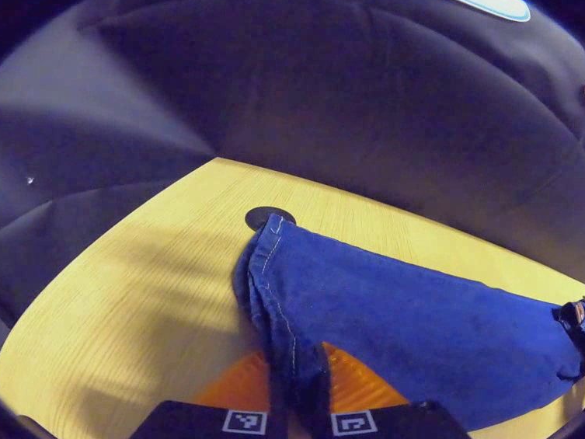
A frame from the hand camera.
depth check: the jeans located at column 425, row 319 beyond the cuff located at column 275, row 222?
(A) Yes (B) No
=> B
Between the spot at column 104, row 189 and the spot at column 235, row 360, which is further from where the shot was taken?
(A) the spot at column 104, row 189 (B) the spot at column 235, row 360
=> A
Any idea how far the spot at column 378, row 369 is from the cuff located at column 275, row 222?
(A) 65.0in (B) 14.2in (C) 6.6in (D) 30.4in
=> C
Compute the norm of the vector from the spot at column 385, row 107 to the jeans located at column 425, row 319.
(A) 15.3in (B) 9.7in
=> B
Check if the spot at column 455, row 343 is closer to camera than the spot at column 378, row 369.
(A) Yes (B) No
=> B
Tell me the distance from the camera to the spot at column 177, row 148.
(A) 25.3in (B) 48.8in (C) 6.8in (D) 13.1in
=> D
